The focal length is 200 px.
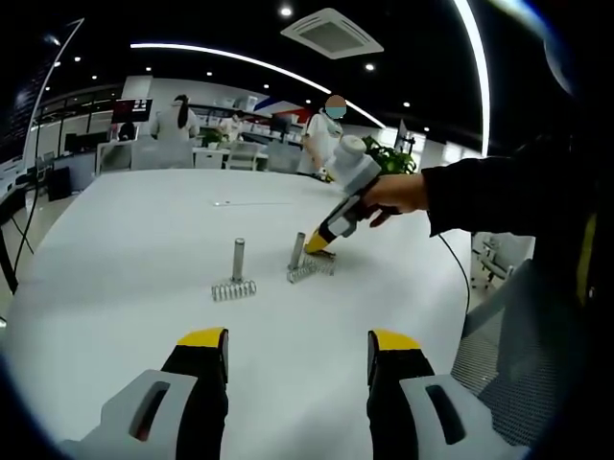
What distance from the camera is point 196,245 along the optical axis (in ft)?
0.96

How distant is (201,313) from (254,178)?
0.84m

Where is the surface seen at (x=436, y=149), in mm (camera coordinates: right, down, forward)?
(3522, -2344, 4130)

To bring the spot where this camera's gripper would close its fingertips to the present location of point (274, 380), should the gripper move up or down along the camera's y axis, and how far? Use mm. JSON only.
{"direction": "down", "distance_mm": 60}

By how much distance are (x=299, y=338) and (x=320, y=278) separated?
0.12 metres

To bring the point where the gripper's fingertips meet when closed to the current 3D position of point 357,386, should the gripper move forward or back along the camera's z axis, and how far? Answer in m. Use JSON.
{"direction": "forward", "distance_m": 0.027}

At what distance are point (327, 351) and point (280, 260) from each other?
0.17 m

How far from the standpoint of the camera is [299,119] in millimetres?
5591

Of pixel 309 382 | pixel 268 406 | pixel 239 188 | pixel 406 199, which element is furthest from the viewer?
pixel 239 188

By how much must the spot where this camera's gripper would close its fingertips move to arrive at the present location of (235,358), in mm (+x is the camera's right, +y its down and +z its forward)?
(-62, 47, 32)

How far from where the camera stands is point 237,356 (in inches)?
5.89

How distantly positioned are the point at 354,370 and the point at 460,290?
14.34 inches

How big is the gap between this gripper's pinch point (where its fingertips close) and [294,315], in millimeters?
104

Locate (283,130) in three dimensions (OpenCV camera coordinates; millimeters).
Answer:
(-411, -2318, 3956)

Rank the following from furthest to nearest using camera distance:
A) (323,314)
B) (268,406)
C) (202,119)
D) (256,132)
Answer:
(256,132) → (202,119) → (323,314) → (268,406)

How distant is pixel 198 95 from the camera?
3.82 metres

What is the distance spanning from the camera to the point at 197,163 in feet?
7.98

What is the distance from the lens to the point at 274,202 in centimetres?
61.5

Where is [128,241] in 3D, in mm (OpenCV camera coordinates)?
(-288, 5, 244)

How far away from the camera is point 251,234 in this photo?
1.246 feet

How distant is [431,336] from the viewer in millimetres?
211

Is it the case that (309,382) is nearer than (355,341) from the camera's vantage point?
Yes

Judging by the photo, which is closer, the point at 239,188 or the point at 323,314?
the point at 323,314

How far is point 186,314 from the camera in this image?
0.17 meters

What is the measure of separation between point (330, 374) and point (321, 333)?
5.2 cm

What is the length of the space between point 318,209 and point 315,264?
363 mm

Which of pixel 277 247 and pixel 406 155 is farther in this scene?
pixel 406 155
